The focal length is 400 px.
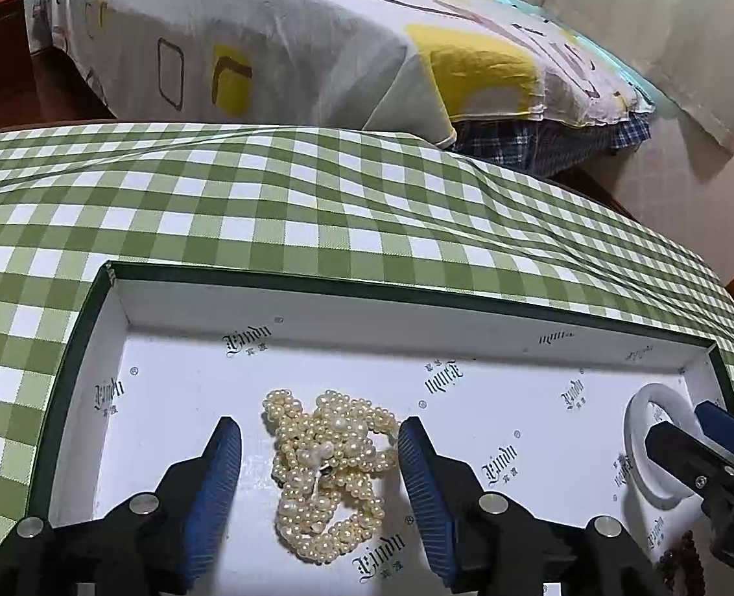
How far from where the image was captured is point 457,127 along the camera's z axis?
1.179ft

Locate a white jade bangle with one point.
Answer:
(645, 468)

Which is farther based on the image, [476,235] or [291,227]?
[476,235]

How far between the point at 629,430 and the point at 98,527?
21.9cm

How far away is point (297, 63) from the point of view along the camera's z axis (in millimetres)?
326

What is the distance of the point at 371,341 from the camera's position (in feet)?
0.485

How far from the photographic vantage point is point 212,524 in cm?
7.6

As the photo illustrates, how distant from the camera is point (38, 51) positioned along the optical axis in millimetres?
1105

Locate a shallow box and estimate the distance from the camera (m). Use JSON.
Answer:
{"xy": [107, 326], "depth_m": 0.109}

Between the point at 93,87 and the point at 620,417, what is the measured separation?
4.087ft

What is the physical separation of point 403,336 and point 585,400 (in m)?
0.101

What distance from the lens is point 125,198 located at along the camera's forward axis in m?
0.162

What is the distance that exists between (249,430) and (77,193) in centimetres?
14.7

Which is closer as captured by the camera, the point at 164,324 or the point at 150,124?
the point at 164,324

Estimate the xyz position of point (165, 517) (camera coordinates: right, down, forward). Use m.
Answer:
(-0.040, 0.045, 0.065)

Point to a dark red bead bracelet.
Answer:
(687, 572)

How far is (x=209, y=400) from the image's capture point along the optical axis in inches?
4.85

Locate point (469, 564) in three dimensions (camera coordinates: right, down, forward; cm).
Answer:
(2.1, 4.9, 6.1)

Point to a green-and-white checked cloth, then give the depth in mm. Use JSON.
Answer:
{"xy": [256, 196], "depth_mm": 185}

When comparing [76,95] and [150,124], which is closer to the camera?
[150,124]

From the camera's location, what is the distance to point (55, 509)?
68mm
